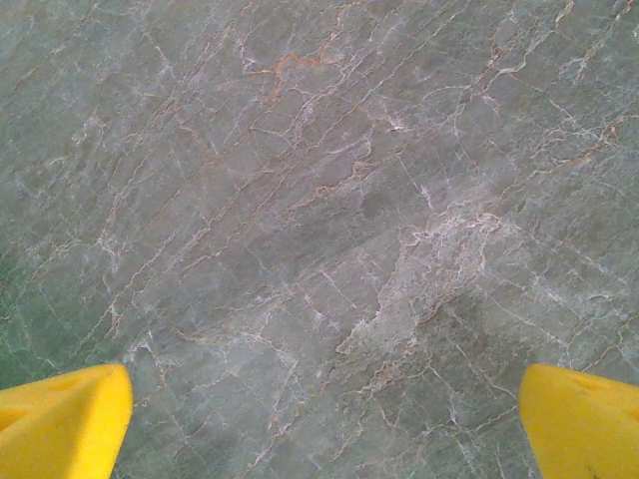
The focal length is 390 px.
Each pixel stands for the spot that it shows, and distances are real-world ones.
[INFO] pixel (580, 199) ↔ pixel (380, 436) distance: 0.137 m
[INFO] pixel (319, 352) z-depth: 0.189 m
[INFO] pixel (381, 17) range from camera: 0.215 m
